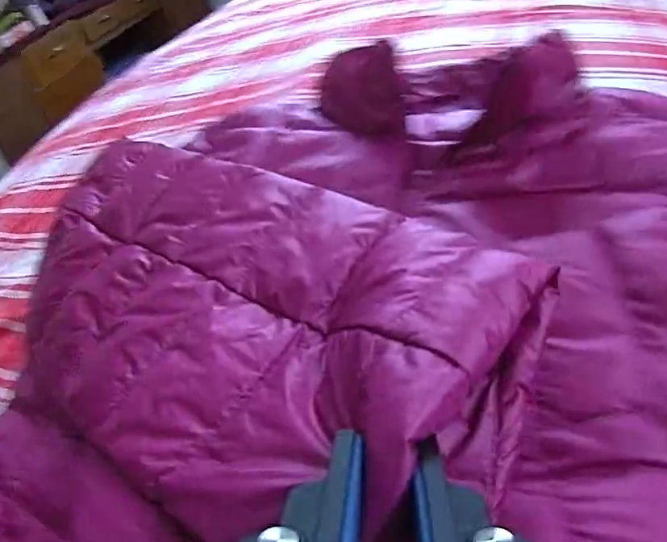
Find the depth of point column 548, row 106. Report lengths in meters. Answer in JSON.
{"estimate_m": 0.259}

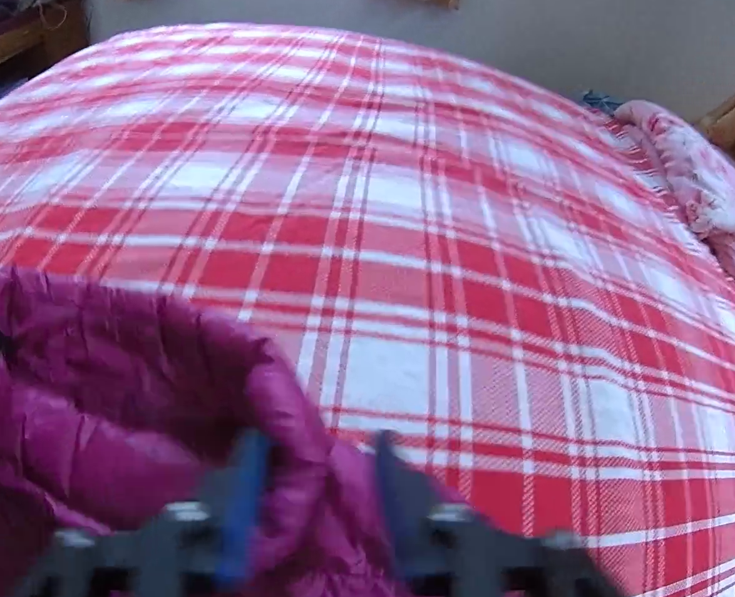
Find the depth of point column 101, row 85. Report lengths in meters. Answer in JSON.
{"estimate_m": 0.447}

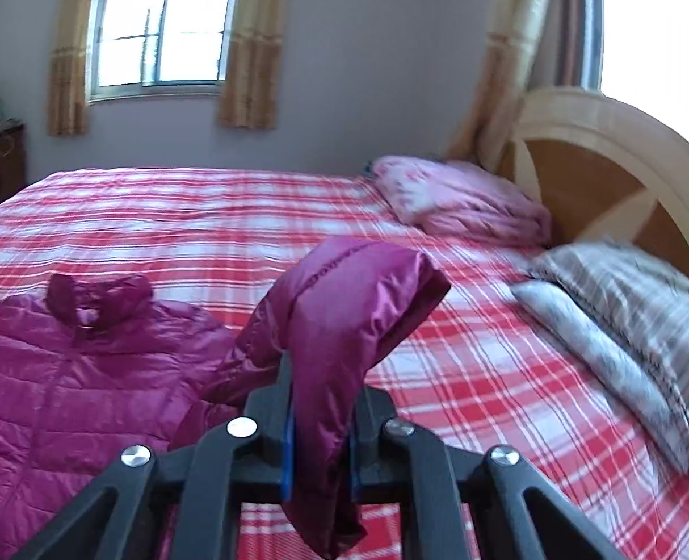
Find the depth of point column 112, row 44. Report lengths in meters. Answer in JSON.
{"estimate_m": 1.527}

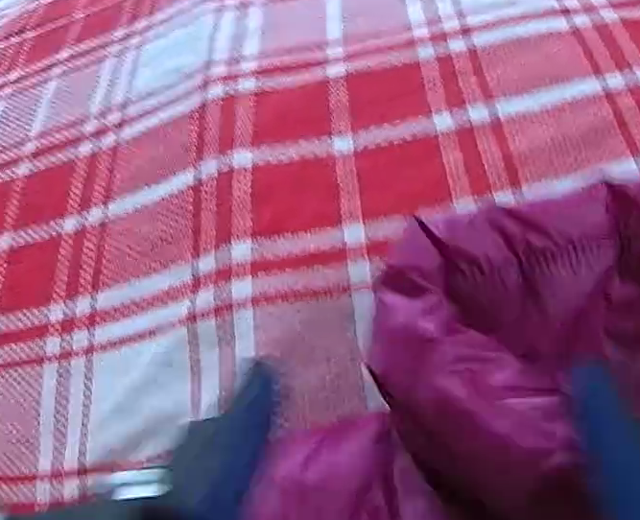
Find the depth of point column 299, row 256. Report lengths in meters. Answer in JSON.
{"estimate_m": 0.204}

